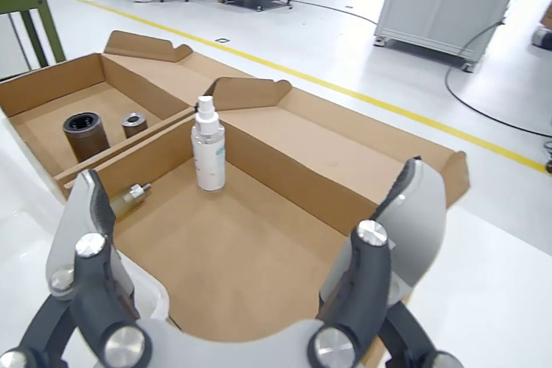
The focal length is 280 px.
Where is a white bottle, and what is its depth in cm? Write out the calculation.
Location: (208, 135)
Endpoints: (192, 143), (224, 143)
Apparent size = 224 − 192 = 32 px
Actual size ≈ 3.9 cm
Depth = focal length × actual size / apparent size = 280 × 3.9 / 32 = 34.1 cm
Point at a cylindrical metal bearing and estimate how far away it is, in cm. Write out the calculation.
Location: (84, 130)
Endpoints: (69, 142), (102, 126)
Apparent size = √((102 − 69)² + (142 − 126)²) = 37 px
Actual size ≈ 4.8 cm
Depth = focal length × actual size / apparent size = 280 × 4.8 / 37 = 36.3 cm
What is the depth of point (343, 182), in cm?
32.0
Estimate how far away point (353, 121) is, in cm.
51.1
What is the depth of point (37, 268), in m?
0.306
